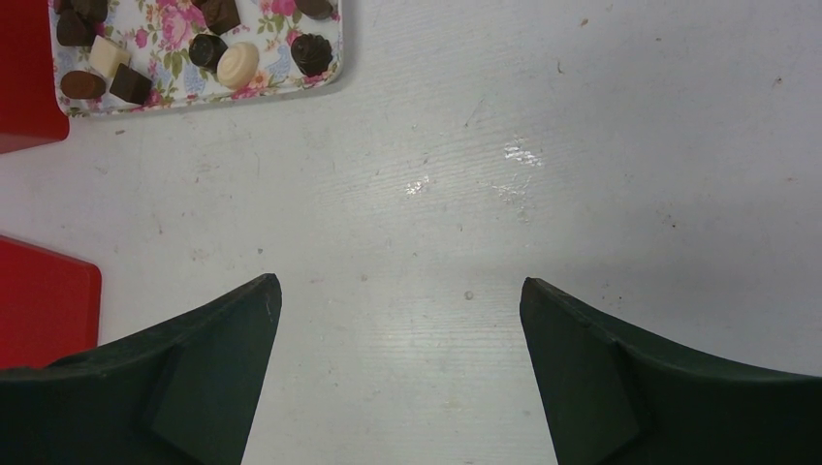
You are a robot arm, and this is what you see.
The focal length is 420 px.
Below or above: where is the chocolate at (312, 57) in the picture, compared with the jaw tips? Above.
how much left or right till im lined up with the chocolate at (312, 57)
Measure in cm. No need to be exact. Left: 6 centimeters.
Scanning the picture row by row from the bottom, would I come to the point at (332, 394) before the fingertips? Yes.
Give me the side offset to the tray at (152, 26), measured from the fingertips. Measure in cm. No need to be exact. Left: 21 centimeters.
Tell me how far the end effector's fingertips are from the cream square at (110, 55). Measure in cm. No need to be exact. 36 centimeters.
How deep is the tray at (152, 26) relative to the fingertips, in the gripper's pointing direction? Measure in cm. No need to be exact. 28 centimeters.
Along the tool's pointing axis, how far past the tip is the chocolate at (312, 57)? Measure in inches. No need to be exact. 8 inches.
